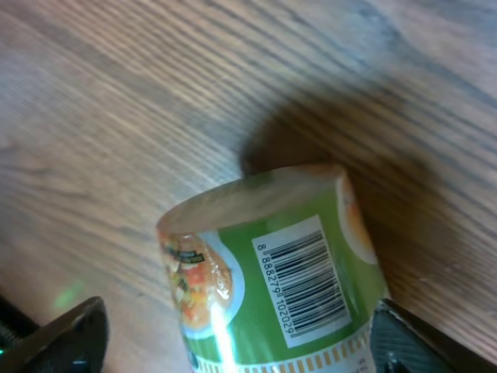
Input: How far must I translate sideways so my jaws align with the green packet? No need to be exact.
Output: Right 1 cm.
